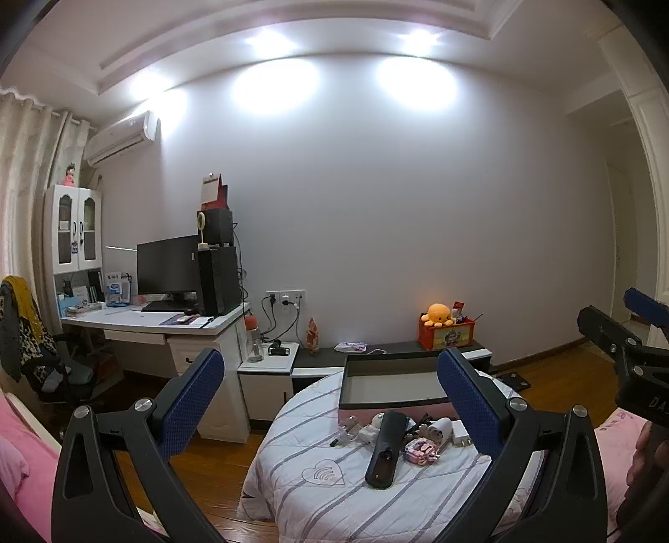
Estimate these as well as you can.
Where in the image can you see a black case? (386, 449)
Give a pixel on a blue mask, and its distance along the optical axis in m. The camera can't see the blue mask from here.
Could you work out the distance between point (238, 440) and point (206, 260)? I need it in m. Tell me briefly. Going straight from point (238, 440) to point (206, 260) covers 1.01 m.
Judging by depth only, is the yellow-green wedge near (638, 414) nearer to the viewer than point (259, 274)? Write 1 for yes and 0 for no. I can't find the yellow-green wedge in this picture.
